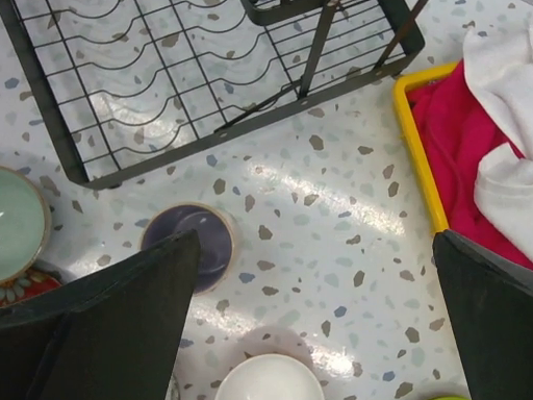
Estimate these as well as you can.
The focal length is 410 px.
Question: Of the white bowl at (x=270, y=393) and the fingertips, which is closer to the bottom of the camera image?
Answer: the white bowl at (x=270, y=393)

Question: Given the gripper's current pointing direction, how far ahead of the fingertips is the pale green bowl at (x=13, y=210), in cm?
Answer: 17.9 centimetres

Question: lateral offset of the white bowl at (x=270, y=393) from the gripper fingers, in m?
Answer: left by 0.056 metres

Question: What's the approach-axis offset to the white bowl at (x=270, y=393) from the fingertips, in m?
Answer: 0.038 metres

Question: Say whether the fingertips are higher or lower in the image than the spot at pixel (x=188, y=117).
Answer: lower

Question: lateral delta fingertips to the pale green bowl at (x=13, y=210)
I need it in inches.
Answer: left by 13.1 inches

